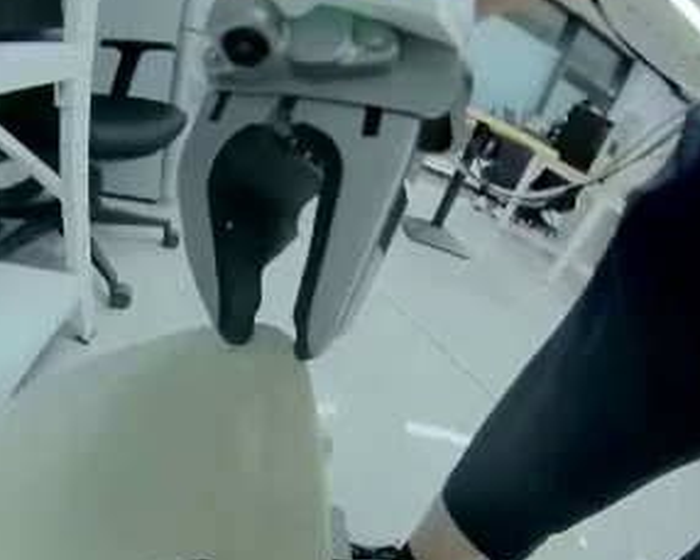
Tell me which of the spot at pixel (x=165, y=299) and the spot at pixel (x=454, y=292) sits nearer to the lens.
spot at pixel (x=165, y=299)
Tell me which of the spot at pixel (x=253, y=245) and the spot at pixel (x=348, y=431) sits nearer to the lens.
spot at pixel (x=253, y=245)
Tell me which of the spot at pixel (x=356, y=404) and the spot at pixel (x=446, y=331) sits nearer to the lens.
spot at pixel (x=356, y=404)
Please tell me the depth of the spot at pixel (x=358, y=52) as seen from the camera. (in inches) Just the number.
5.1
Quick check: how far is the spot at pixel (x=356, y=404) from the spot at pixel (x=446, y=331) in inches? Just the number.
25.1
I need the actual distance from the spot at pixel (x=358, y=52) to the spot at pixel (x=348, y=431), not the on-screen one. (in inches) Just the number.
33.1
